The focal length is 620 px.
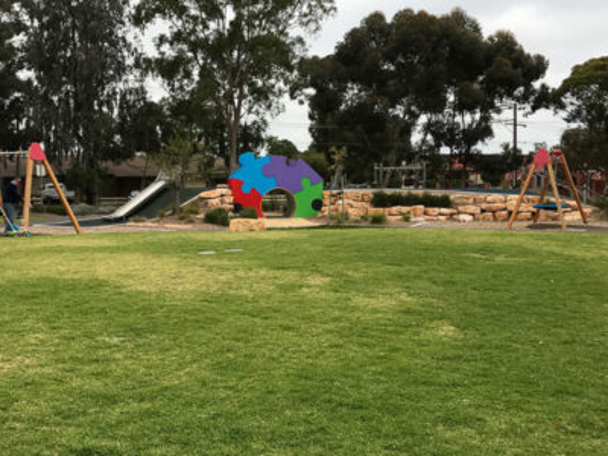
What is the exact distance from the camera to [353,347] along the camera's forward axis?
552cm

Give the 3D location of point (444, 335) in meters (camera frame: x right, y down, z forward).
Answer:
(1.36, 1.04, 5.95)

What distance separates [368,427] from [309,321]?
2676mm

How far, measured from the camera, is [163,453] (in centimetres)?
341

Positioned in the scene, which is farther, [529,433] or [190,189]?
[190,189]

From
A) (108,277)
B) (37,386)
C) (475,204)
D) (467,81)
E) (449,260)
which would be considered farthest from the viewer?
(467,81)

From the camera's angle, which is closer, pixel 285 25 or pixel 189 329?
pixel 189 329

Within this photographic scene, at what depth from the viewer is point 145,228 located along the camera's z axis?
22426mm

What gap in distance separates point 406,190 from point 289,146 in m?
15.6

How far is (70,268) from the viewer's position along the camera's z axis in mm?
10046

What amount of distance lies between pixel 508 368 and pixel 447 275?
171 inches

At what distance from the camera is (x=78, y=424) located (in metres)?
3.78

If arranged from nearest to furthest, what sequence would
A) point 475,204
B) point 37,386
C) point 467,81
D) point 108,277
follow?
point 37,386 → point 108,277 → point 475,204 → point 467,81

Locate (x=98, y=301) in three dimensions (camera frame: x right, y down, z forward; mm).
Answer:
(-2447, 877, 7296)

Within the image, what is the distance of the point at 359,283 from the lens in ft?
28.3

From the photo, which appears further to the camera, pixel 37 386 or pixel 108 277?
pixel 108 277

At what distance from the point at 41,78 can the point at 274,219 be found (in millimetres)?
27369

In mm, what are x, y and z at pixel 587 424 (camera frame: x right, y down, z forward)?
(1797, 1248, 3886)

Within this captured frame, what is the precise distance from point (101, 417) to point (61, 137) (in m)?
42.8

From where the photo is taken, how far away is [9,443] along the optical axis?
11.6ft

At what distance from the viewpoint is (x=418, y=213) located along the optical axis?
91.6ft

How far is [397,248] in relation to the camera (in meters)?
12.7

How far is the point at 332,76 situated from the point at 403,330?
44367 millimetres
